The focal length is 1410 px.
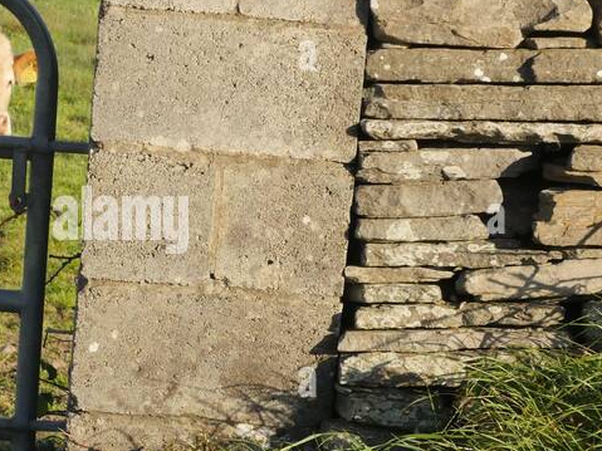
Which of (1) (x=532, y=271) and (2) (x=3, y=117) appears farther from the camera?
(2) (x=3, y=117)

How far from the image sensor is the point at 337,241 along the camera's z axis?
3.78 metres

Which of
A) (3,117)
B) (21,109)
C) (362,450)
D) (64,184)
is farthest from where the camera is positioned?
(21,109)

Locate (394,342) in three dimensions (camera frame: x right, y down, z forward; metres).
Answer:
(0.25, 0.31, 3.81)

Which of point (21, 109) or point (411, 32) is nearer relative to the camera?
point (411, 32)

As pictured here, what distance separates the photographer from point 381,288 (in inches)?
150

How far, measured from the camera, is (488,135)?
12.4 feet

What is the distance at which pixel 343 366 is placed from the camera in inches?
149

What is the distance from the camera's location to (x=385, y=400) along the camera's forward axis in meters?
3.82

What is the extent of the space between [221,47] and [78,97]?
1105 centimetres

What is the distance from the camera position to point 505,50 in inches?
148

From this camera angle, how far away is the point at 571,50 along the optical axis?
3785 millimetres

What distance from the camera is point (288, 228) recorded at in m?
3.75

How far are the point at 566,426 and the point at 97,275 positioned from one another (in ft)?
4.07

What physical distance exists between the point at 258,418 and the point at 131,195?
702 mm

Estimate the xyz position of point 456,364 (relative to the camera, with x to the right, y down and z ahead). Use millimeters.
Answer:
(411, 372, 3818)

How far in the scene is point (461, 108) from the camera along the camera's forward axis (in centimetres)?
374

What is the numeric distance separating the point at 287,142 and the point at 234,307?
1.52ft

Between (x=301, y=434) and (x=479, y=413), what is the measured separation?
509mm

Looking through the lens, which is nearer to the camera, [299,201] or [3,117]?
[299,201]

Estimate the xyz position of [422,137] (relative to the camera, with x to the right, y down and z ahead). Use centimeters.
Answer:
(32, -23, 380)

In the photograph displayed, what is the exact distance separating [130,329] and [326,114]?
769 mm

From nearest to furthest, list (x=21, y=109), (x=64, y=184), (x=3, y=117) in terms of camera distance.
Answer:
(x=3, y=117) < (x=64, y=184) < (x=21, y=109)
